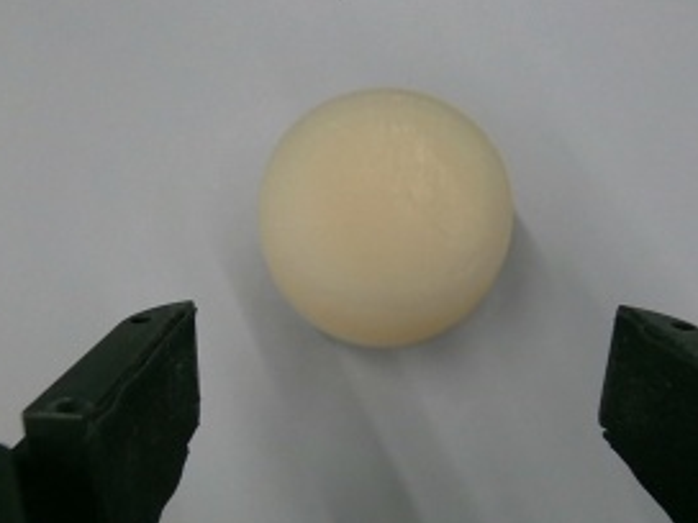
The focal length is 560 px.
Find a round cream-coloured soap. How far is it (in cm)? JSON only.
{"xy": [386, 201], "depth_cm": 13.1}
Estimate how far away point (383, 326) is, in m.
0.132
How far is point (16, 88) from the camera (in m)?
0.187
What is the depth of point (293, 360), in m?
0.159
